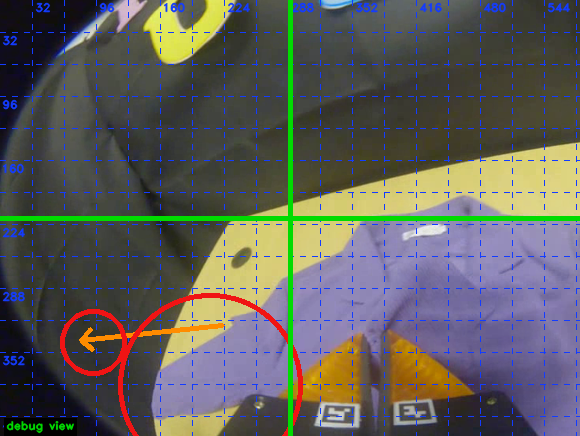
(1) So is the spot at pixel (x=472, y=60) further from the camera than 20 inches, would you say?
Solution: no
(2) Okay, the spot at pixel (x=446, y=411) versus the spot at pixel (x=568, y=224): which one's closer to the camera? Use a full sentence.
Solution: In the comparison between the spot at pixel (x=446, y=411) and the spot at pixel (x=568, y=224), the closer to the camera is the spot at pixel (x=446, y=411).
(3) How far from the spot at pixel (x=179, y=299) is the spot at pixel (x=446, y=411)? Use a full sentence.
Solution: Between the spot at pixel (x=446, y=411) and the spot at pixel (x=179, y=299), the distance is 48.7 inches.
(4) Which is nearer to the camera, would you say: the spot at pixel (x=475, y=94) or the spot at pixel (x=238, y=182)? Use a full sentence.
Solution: When the spot at pixel (x=475, y=94) and the spot at pixel (x=238, y=182) are compared by distance to the camera, the closer is the spot at pixel (x=475, y=94).
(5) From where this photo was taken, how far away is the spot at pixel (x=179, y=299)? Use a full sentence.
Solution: The z-distance from the camera to the spot at pixel (x=179, y=299) is 42.2 inches.
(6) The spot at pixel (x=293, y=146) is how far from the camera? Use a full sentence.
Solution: Seen from the camera, the spot at pixel (x=293, y=146) lies at a depth of 18.1 inches.
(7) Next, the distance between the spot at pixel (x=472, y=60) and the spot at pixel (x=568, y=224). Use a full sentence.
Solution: The real-world distance between the spot at pixel (x=472, y=60) and the spot at pixel (x=568, y=224) is approximately 11.2 inches.
